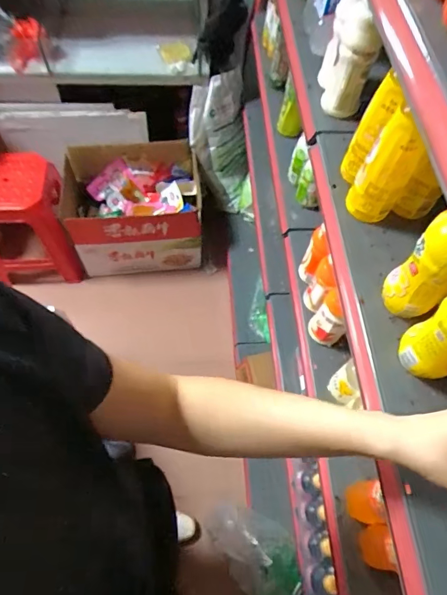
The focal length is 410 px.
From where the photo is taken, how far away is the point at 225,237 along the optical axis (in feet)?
6.607

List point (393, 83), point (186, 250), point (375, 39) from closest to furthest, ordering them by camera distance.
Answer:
point (393, 83) < point (375, 39) < point (186, 250)

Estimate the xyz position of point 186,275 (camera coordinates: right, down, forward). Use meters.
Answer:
(-0.176, -0.106, 1.978)

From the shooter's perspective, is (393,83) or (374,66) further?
(374,66)

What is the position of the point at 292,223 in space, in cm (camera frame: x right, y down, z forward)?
(17.9, -19.4, 107.7)

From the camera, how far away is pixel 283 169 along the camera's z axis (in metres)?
1.107

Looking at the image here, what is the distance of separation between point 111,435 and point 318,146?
59.8 cm

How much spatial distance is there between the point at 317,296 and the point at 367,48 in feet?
1.401

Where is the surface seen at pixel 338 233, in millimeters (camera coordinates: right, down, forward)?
(203, -113, 723)

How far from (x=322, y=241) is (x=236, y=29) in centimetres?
122.6

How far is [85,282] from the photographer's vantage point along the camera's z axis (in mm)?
1880

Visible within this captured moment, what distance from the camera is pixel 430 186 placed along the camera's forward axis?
23.14 inches

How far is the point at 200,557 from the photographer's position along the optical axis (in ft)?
4.484

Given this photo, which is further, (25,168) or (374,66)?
(25,168)

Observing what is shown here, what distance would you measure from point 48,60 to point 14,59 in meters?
0.120

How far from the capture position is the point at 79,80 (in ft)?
5.122

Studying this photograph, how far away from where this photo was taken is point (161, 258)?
187.6 centimetres

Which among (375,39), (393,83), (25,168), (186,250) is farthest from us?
(186,250)

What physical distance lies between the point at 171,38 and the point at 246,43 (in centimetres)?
29.5

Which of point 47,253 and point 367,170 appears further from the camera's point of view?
point 47,253

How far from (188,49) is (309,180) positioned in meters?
1.070

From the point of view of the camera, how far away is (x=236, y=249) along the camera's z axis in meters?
2.003

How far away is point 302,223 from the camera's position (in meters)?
1.052
